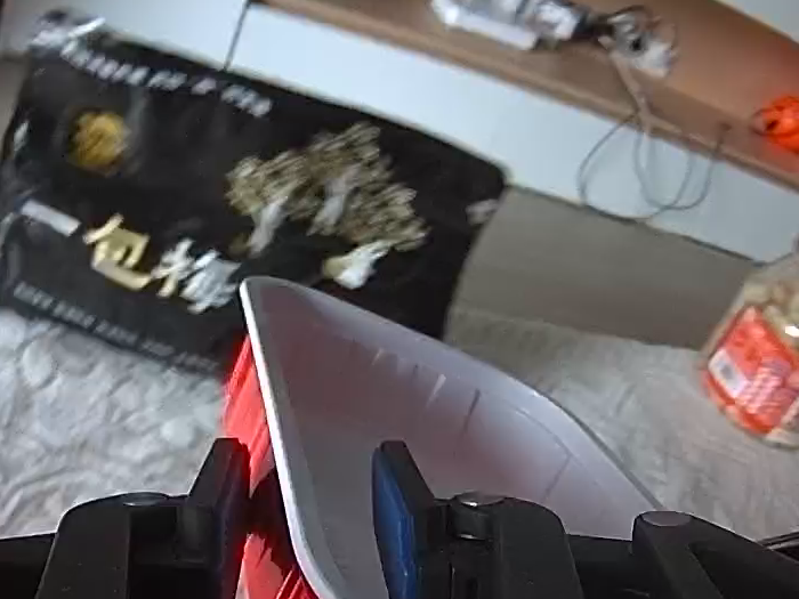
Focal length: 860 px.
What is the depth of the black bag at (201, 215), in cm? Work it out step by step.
Real size ≈ 23.7 cm
Edge pixels: (2, 147), (450, 301)
Size in pixels = √((450 − 2)² + (301 − 147)²) = 474 px
Distance = focal length × real size ÷ size in pixels = 860 × 23.7 ÷ 474 = 43.0 cm
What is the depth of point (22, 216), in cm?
41.2
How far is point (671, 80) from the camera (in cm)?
205.4
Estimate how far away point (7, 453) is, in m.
0.362
